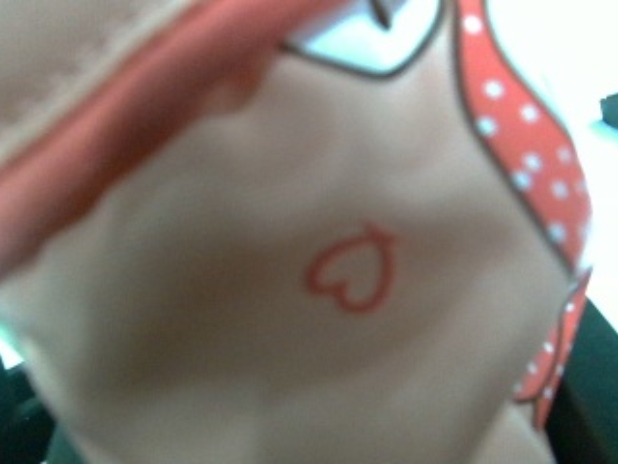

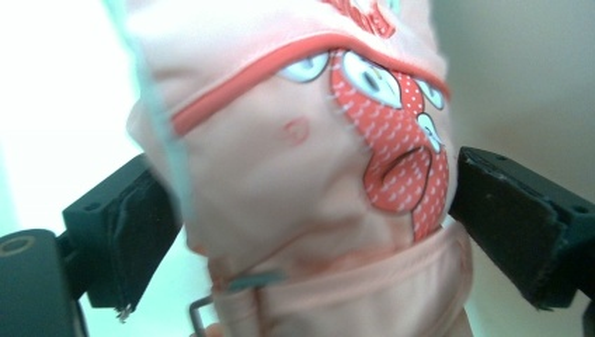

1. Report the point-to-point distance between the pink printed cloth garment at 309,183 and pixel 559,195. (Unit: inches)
About 2.3 inches, straight-line.
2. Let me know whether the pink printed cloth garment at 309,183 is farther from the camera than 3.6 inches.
no
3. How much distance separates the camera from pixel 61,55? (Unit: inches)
About 5.7 inches.
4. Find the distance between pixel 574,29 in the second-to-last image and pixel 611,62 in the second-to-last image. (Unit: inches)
~1.0 inches
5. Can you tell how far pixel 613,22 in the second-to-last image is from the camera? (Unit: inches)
Around 9.2 inches.
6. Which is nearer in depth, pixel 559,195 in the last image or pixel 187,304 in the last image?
The nearer one is pixel 559,195 in the last image.
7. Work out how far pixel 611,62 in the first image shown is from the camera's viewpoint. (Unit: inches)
Depth: 9.0 inches.
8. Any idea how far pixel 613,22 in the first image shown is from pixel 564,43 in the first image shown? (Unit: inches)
I get 1.2 inches.
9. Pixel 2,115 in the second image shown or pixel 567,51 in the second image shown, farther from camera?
Pixel 567,51 in the second image shown, it's more distant.
